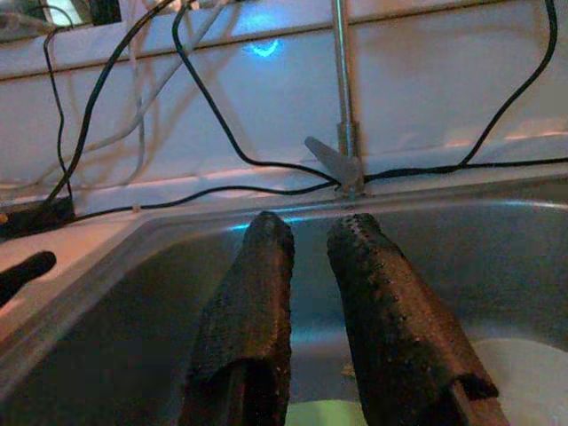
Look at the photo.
the wall at (267, 49) depth (from camera): 43.9 cm
farther from lens, pixel (441, 316) or pixel (227, 108): pixel (227, 108)
proximity winner pixel (399, 327) vs pixel (498, 328): pixel (399, 327)
farther target (pixel (322, 136), pixel (503, 287)): pixel (322, 136)
